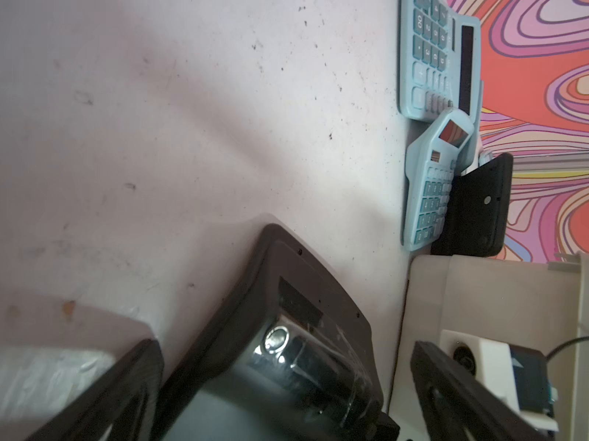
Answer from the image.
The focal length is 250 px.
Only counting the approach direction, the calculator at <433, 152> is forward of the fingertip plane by 19 cm.
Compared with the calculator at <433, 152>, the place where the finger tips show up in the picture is lower.
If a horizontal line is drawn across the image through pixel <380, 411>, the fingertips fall above it.
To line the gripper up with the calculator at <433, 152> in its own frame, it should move 14 cm right and 3 cm up.
